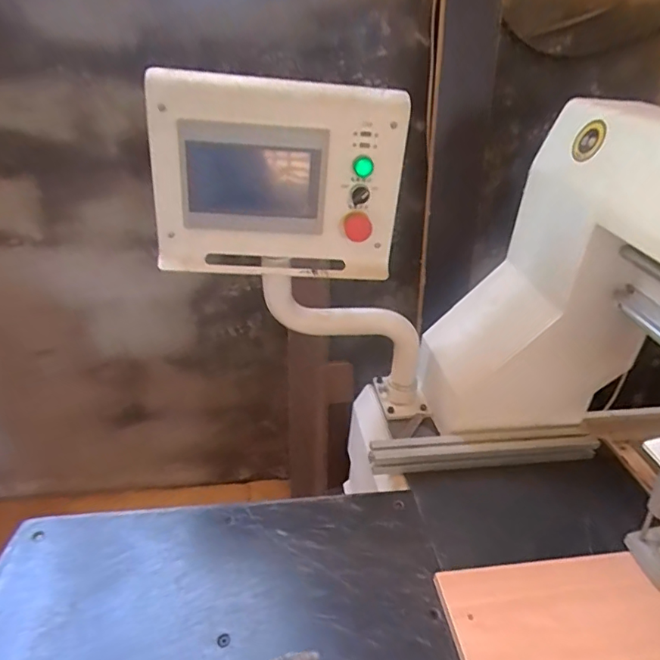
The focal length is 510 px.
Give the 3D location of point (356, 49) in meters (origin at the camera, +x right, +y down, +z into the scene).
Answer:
(0.056, -0.597, 1.079)

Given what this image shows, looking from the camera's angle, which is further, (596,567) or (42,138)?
(42,138)

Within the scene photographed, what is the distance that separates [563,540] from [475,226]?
33.44 inches

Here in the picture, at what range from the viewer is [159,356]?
1419 mm

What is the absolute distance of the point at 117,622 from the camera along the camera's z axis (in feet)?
2.003

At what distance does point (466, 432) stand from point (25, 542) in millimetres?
684

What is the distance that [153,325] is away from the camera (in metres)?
1.340

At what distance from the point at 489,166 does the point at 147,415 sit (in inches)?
47.44

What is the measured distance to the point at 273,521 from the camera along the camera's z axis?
2.439ft

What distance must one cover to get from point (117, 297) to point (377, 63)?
0.821 metres

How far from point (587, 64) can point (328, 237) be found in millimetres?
888

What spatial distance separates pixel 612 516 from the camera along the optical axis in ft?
2.584

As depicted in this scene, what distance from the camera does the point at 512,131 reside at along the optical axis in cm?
123.8

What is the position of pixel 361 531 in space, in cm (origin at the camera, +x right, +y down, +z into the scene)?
(4.6, 29.8, 74.9)

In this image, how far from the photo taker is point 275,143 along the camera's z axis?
685 mm

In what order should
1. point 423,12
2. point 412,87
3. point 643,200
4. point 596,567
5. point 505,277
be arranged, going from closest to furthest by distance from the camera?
point 643,200 < point 596,567 < point 505,277 < point 423,12 < point 412,87

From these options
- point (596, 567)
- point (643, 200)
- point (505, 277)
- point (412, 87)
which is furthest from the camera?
point (412, 87)

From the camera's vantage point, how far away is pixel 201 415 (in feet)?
5.204

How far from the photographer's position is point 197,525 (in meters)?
0.726

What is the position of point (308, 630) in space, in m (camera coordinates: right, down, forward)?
(-0.026, 0.369, 0.622)

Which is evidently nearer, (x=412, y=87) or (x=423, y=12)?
(x=423, y=12)

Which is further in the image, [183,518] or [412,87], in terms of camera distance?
[412,87]

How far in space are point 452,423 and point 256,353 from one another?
72.7 centimetres
